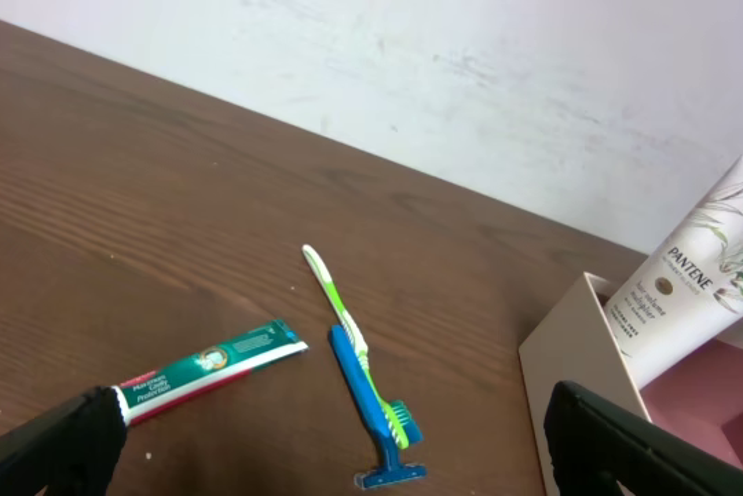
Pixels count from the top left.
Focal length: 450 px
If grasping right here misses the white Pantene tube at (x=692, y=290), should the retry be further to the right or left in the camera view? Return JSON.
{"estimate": "right"}
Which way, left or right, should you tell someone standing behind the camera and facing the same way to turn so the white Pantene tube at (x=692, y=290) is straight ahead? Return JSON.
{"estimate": "right"}
